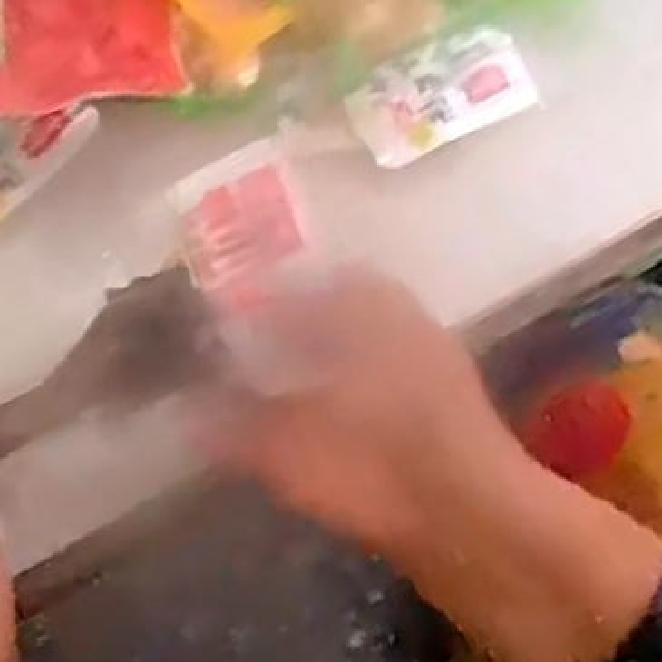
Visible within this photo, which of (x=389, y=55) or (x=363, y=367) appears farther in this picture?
(x=389, y=55)

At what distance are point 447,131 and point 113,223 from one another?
14.0cm

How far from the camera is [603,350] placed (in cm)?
46.5

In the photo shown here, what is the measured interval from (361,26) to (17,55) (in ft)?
0.451

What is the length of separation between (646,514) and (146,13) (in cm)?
27.7

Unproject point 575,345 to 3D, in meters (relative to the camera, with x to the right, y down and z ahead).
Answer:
(0.093, 0.006, 0.460)

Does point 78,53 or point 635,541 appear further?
point 78,53

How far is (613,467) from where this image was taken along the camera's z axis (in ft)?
1.472

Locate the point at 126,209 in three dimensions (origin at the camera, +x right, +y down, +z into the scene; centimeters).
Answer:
(-8.5, -5.0, 49.0)

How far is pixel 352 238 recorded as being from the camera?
48.0 centimetres

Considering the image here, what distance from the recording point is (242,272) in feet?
1.264

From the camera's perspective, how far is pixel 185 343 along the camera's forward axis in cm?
38.3

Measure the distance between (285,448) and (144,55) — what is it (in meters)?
0.188

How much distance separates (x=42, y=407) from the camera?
397mm

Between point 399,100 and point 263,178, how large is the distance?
0.107 meters

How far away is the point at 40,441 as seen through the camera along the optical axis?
1.307 ft

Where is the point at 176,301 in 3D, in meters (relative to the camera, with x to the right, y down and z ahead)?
(-0.050, -0.009, 0.383)

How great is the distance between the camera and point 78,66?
1.529 ft

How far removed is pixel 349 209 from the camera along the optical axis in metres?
0.481

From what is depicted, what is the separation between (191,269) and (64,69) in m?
0.128
